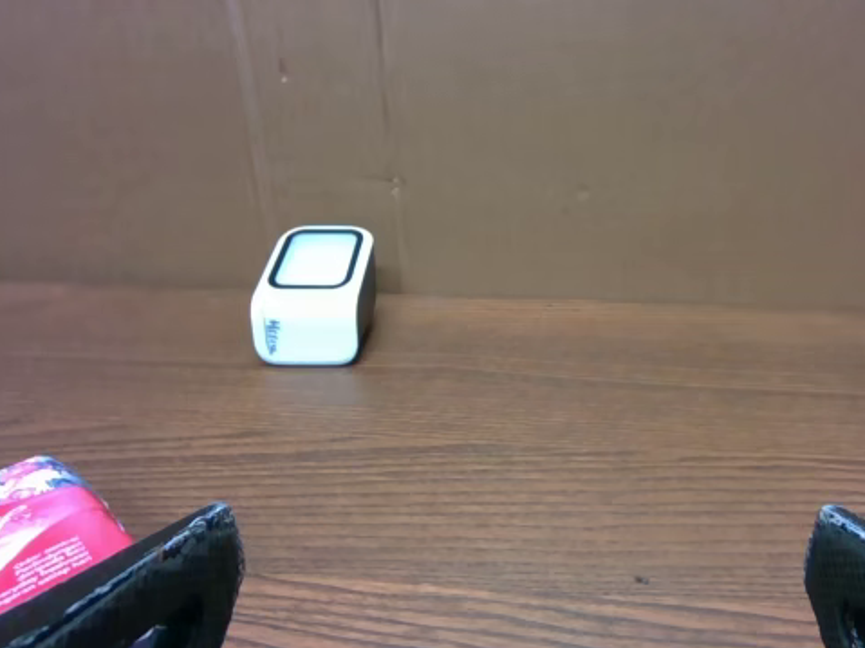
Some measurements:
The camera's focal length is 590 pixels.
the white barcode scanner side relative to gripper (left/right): Left
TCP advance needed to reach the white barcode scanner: 38 centimetres
